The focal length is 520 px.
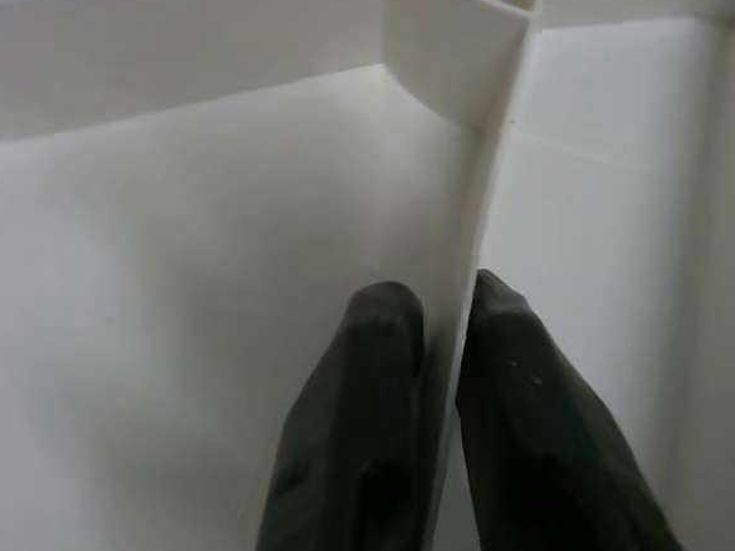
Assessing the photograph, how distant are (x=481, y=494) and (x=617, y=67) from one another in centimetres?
11.0

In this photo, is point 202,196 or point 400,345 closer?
point 400,345

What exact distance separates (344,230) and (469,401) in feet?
0.184

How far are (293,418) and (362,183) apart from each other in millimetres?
68

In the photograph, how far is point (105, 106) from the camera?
0.123m

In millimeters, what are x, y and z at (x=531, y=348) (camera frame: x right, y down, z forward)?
(21, 10, 66)

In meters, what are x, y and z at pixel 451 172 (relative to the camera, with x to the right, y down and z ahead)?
(0.020, -0.024, 0.120)

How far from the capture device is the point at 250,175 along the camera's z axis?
0.124 m

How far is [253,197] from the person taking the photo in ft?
0.400

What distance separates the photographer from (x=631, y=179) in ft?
0.389

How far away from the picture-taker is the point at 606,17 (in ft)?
0.410

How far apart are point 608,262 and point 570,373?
2.25 inches

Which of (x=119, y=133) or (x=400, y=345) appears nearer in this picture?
(x=400, y=345)

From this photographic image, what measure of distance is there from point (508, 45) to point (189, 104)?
77 mm

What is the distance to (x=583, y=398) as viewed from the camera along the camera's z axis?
0.062 metres

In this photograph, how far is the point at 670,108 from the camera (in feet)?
0.404

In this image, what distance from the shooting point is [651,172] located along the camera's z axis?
0.390 feet

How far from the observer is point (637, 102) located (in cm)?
12.3

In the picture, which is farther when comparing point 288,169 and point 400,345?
point 288,169

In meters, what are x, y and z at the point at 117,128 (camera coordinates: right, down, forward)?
(-0.061, -0.036, 0.126)
